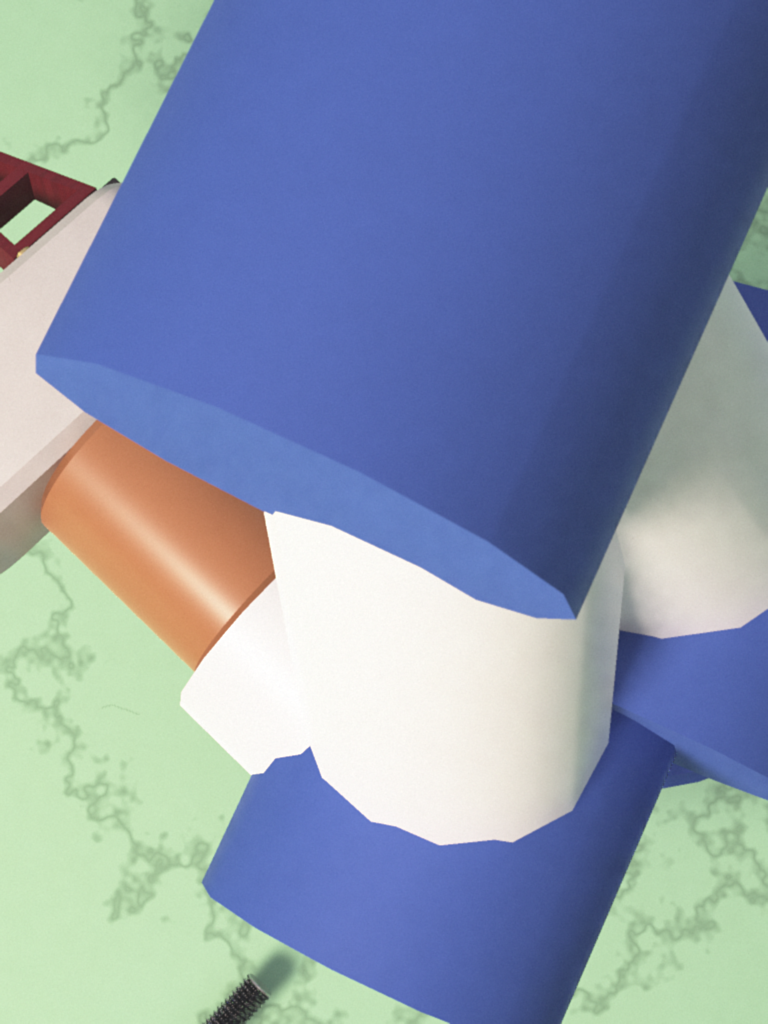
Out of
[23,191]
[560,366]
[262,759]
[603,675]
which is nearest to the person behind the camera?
[560,366]

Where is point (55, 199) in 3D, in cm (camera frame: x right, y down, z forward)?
(-9.9, -9.4, 49.9)

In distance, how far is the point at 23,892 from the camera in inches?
24.04

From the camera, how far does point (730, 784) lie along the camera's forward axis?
48.1cm

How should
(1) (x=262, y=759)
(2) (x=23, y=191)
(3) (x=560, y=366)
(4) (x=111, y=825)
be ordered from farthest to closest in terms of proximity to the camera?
(4) (x=111, y=825), (2) (x=23, y=191), (1) (x=262, y=759), (3) (x=560, y=366)

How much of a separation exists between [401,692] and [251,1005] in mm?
276

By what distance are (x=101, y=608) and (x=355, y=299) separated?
40.1cm

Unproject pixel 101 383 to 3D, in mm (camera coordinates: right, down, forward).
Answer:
(-46, -21, 271)

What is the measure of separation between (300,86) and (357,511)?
0.071 meters

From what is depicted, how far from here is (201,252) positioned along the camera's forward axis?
252 mm

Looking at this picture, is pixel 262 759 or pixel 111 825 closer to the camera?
pixel 262 759

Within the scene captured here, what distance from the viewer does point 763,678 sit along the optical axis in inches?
16.09

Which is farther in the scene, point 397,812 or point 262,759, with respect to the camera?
point 262,759

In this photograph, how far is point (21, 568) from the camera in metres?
0.629

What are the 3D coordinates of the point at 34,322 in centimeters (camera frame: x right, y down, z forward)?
(-9.6, -5.2, 45.5)

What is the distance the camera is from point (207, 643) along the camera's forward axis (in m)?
0.446

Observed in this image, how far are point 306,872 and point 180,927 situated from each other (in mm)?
212

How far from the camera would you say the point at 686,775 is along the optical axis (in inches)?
22.93

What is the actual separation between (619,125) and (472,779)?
0.582ft

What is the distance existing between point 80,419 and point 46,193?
0.087 meters

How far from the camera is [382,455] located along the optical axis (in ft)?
0.794

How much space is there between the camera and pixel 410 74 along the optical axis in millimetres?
250
